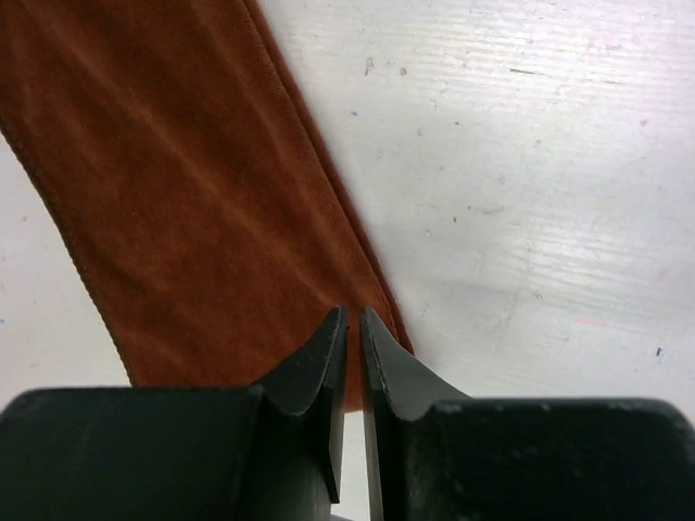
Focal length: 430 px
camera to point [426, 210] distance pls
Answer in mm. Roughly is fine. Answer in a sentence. The image puts point [426, 210] at a depth of 200 mm.
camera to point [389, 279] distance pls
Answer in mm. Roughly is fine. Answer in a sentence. The image puts point [389, 279] at a depth of 215 mm.
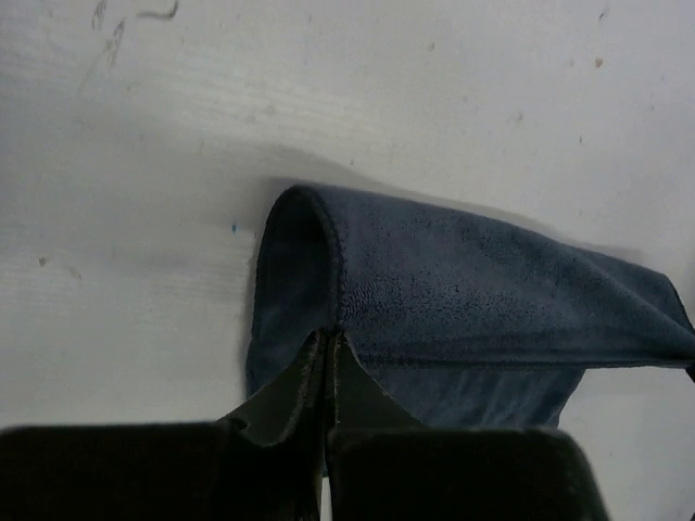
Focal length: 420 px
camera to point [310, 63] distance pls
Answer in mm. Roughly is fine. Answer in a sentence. The image puts point [310, 63] at a depth of 192 mm.
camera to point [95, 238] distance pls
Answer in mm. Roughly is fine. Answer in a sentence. The image puts point [95, 238] at a depth of 177 mm.
